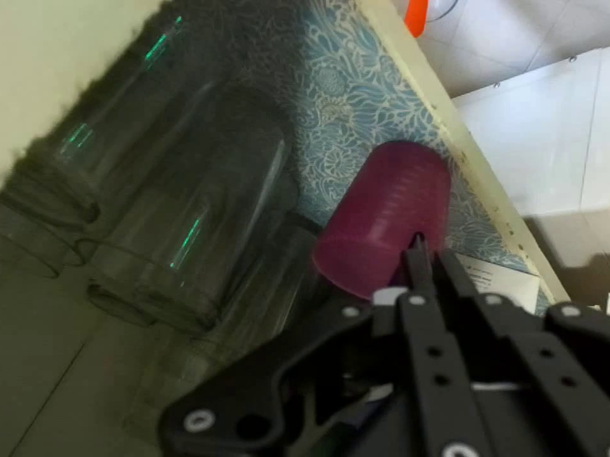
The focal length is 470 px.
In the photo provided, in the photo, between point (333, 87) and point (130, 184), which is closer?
point (130, 184)

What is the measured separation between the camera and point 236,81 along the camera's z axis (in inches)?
11.89

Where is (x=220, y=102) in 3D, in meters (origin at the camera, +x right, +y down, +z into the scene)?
(-0.052, -0.078, 0.294)

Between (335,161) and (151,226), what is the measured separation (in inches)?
5.57

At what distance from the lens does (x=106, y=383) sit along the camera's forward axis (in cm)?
42.7

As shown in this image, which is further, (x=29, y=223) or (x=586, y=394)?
(x=29, y=223)

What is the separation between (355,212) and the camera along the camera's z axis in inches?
9.52

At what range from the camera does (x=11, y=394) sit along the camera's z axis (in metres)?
0.383

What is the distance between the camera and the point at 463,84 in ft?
2.171

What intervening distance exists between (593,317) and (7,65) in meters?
0.144

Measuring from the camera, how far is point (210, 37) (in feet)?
0.906

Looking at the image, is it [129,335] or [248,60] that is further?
[129,335]

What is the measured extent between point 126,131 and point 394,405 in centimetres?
19.8

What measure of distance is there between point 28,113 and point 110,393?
386 mm

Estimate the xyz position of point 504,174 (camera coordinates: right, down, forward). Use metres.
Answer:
(0.224, -0.061, 0.508)

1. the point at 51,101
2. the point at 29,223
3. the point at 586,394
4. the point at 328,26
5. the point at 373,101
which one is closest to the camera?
the point at 586,394

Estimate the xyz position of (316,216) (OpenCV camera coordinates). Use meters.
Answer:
(0.011, -0.011, 0.416)

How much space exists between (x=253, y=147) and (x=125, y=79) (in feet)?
0.282

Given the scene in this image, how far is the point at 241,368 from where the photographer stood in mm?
100

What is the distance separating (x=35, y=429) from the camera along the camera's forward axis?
0.392 meters

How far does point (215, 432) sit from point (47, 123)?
0.074m

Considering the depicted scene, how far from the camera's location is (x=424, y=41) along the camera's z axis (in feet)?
2.083

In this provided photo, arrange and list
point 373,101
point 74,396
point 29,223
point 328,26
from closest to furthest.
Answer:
point 328,26 < point 373,101 < point 29,223 < point 74,396
